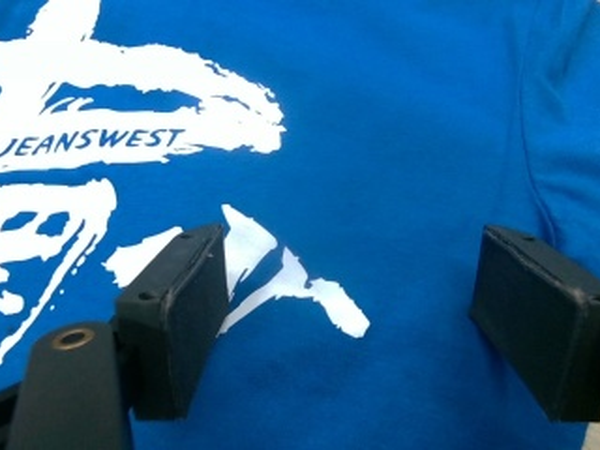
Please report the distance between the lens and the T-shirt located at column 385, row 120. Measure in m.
0.128m
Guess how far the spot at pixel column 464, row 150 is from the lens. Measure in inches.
4.9in
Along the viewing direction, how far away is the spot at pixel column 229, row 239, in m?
0.106m
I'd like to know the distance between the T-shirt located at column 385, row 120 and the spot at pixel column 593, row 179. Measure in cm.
6.5cm
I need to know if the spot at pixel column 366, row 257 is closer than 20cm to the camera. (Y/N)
Y
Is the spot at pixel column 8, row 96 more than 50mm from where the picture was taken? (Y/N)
Y
